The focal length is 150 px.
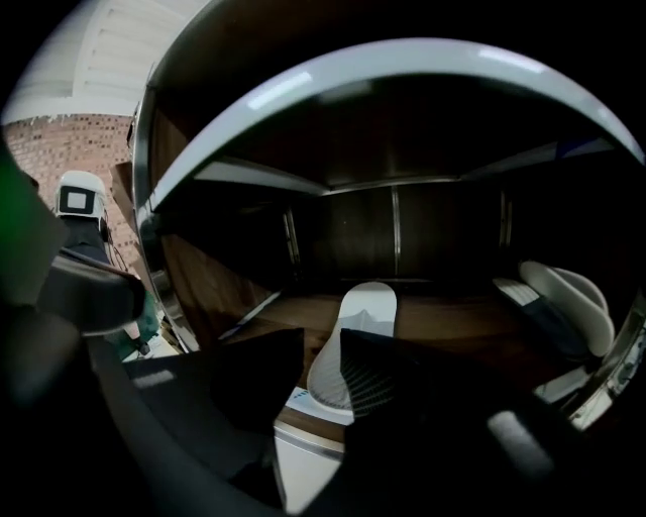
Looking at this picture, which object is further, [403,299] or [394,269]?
[394,269]

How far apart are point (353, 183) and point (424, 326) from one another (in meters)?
0.39

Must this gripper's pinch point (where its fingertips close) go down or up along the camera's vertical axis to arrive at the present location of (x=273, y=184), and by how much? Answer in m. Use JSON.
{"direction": "up", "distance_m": 0.179}

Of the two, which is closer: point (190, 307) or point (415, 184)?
point (190, 307)

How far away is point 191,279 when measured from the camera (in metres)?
0.24

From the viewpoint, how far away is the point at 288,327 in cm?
30.1

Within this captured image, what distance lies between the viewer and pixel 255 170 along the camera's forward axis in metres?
0.17

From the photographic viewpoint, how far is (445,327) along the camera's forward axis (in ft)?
0.69

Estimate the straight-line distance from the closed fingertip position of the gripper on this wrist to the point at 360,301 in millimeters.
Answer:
224

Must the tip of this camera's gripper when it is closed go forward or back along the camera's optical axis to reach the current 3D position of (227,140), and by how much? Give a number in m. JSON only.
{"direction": "back", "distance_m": 0.027}

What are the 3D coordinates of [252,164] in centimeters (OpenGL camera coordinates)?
(-8.0, 11.0, -15.8)

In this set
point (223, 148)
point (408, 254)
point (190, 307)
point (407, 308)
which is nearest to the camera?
point (223, 148)

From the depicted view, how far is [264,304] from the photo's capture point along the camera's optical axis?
40.8cm

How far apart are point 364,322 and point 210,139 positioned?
11.70 inches

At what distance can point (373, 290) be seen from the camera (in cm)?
33.6

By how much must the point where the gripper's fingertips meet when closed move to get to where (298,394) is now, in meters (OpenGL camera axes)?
(-0.021, -0.128, -0.051)

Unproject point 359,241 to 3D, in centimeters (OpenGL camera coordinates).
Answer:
(12.7, 4.4, -47.1)

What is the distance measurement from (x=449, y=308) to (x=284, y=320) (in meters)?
0.36

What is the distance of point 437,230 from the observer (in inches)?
14.65

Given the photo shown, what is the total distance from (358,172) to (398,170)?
0.09 metres

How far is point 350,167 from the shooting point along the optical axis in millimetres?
248

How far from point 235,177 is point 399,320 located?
14.18 inches

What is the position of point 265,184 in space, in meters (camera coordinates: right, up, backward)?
(-0.091, 0.122, -0.238)

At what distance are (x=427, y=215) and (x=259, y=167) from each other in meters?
0.43

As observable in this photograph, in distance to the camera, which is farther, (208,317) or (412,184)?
(412,184)

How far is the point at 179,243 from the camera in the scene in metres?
0.22

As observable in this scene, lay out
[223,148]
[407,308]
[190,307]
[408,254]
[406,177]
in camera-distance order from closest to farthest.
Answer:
[223,148] < [190,307] < [407,308] < [406,177] < [408,254]
